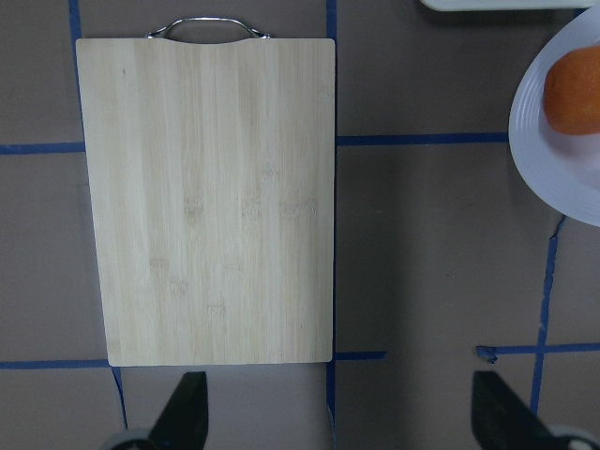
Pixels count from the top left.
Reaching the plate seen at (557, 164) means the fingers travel twenty-four centimetres to the right, nine centimetres up and thirty centimetres forward.
